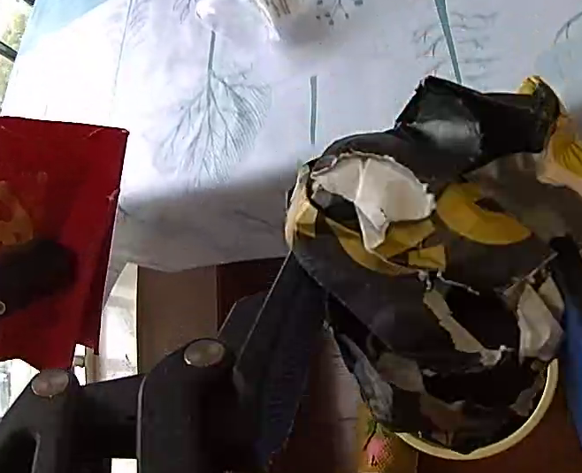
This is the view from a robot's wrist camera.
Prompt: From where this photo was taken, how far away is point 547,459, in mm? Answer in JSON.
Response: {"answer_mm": 799}

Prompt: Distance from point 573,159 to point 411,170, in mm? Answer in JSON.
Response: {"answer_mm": 35}

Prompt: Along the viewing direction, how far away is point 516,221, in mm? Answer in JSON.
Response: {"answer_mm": 98}

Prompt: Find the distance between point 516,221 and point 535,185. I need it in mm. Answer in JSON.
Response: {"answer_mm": 8}

